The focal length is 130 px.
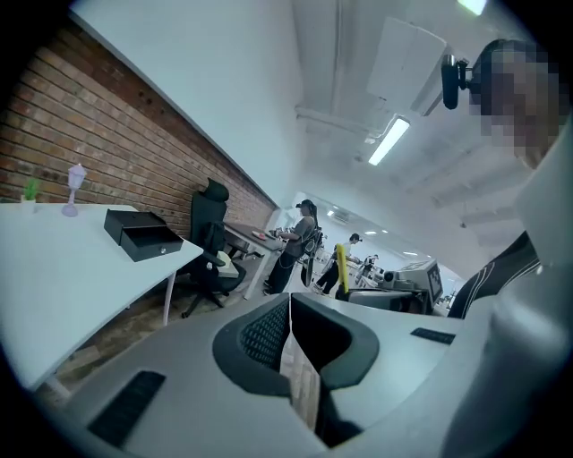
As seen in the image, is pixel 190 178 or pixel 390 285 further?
pixel 190 178

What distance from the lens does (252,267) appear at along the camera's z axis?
8.588ft

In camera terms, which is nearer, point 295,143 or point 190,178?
point 190,178

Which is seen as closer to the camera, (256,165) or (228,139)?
(228,139)

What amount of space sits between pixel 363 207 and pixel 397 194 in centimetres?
106.6

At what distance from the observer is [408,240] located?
9.904 ft

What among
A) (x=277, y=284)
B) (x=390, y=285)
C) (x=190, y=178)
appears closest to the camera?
(x=390, y=285)

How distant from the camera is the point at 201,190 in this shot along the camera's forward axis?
1142 millimetres

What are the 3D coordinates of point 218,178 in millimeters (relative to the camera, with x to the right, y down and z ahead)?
(-713, -522, 1283)

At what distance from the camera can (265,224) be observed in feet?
10.871

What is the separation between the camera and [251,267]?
8.544 feet

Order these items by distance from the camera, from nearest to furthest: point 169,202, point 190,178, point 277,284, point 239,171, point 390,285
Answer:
point 390,285 → point 169,202 → point 190,178 → point 239,171 → point 277,284

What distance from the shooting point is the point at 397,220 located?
3.069m

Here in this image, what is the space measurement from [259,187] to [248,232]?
2.305ft

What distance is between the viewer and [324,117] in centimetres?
164.5

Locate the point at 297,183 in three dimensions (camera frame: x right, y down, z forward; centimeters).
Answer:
(29.4, -121.7, 358.6)

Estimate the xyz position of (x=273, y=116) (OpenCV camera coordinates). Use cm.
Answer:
(-16.2, -134.6, 135.2)

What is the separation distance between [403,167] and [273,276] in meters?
3.523

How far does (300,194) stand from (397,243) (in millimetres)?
3495

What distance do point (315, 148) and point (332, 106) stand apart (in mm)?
1347

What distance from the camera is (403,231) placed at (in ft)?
9.988

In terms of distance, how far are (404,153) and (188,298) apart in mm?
3930

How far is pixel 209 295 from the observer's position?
1.110 m
